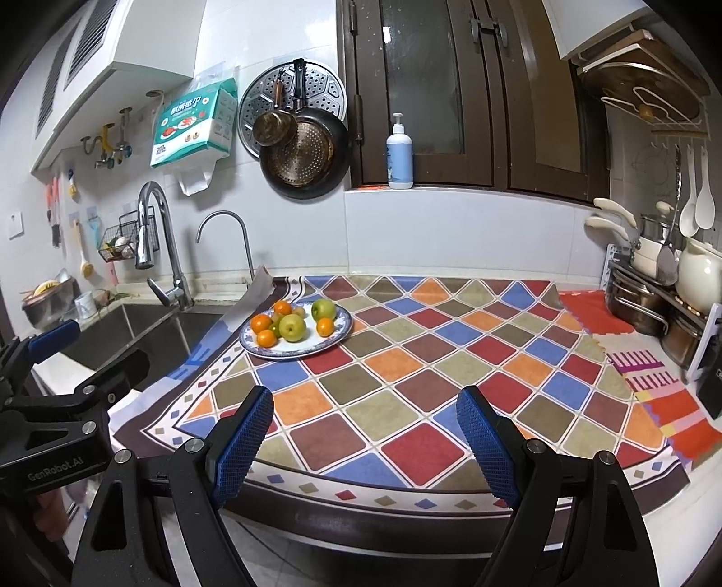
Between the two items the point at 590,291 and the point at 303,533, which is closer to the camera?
the point at 303,533

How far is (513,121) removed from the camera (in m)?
0.51

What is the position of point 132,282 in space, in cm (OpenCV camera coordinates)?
(-96.1, -11.7, 84.8)

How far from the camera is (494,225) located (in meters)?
0.59

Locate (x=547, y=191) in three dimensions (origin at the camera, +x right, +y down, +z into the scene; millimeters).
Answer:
(486, -317, 576)

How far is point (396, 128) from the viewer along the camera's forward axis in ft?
1.76

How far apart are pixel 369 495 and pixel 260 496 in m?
0.11

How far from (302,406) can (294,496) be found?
13.5 cm

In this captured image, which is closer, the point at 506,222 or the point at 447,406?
the point at 447,406

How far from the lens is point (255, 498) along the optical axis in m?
0.21

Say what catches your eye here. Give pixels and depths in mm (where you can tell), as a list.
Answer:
- rack (668, 294)
- blue-rimmed white plate (336, 337): 476 mm
- patterned cloth (451, 352): 436 mm
- soap bottle (400, 154): 555 mm

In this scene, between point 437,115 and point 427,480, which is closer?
point 427,480

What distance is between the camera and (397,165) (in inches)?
22.49

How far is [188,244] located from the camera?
72.9 cm

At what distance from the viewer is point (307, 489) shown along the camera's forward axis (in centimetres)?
23.1

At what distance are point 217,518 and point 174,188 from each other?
3.027ft

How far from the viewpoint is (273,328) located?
49.1 centimetres

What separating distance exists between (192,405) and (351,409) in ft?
0.77
